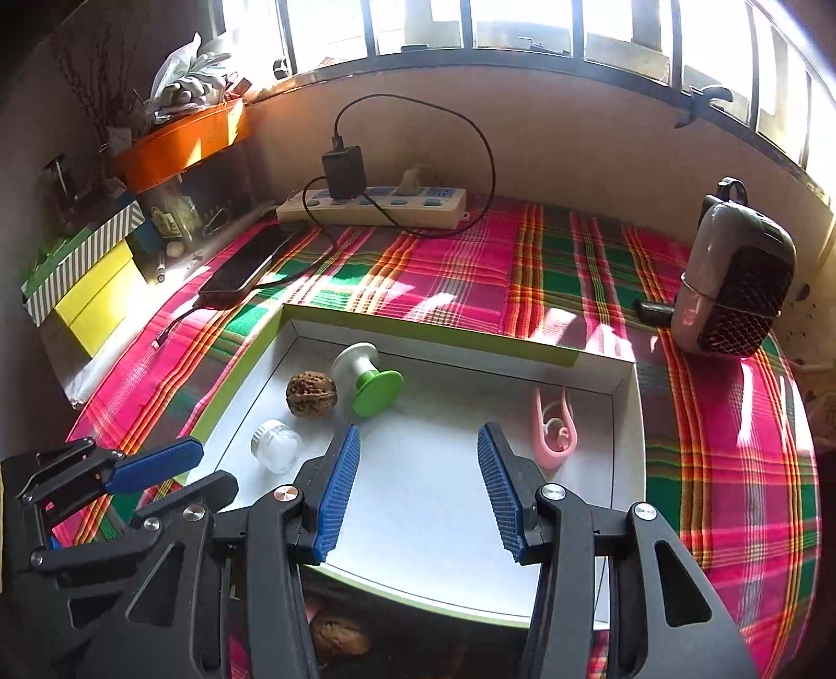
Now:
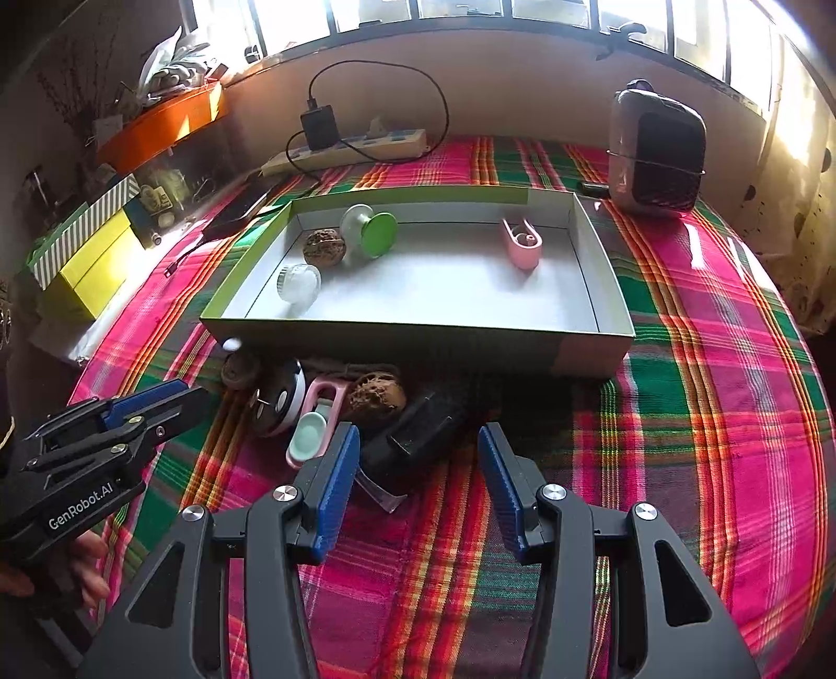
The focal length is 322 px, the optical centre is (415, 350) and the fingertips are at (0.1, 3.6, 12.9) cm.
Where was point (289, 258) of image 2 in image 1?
[276, 380]
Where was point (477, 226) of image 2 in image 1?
[503, 380]
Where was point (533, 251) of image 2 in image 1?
[562, 457]
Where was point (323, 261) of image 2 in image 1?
[308, 416]
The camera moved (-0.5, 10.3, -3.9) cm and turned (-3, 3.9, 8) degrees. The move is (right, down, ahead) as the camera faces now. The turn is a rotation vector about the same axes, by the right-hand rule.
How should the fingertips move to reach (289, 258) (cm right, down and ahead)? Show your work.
Match in image 1: (276, 380)
Lens distortion: too large to triangulate
Estimated depth: about 24.8 cm
Right of the camera: about -10.6 cm
Down from the camera: about -7.7 cm
Offset = (right, down, depth) - fingertips = (-10.6, -7.7, 24.8) - (0.1, 3.6, 12.9) = (-10.7, -11.3, 11.9) cm
Between the fingers? no
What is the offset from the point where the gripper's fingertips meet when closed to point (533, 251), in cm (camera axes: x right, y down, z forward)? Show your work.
Match in image 1: (562, 457)
Lens distortion: too large to triangulate
Estimated depth: about 19.5 cm
Right of the camera: about 7.7 cm
Down from the camera: about -6.5 cm
Offset = (right, down, depth) - fingertips = (7.7, -6.5, 19.5) - (0.1, 3.6, 12.9) = (7.6, -10.1, 6.6) cm
Between the fingers? no
